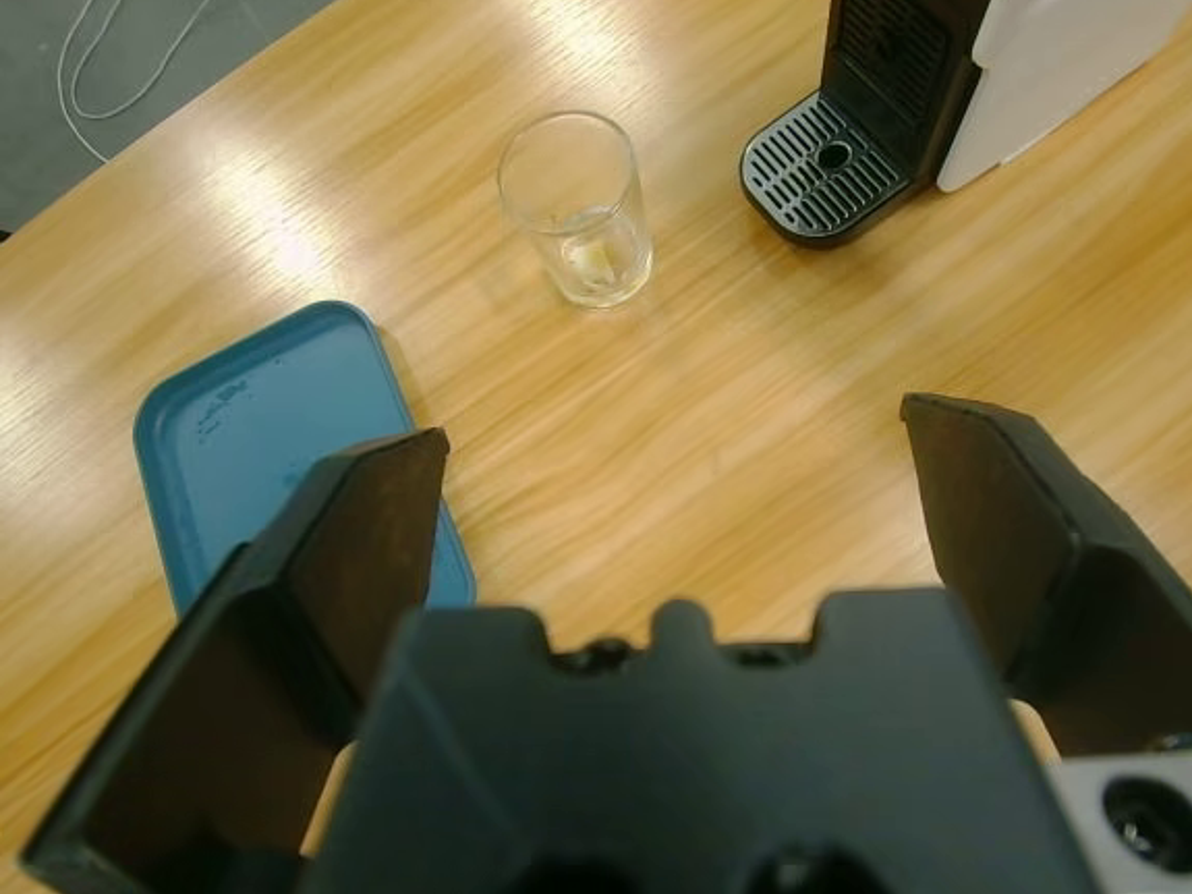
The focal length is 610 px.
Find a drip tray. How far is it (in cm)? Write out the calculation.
Pixel: (817, 175)
Edges: (769, 127), (866, 224)
Apparent span = √((866 - 769)² + (224 - 127)²) = 137 px
Real span ≈ 8.5 cm
Depth = focal length · real span / apparent span = 610 · 8.5 / 137 = 37.8 cm
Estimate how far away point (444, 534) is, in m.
0.359
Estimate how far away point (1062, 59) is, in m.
0.304
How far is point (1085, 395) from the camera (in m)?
0.340
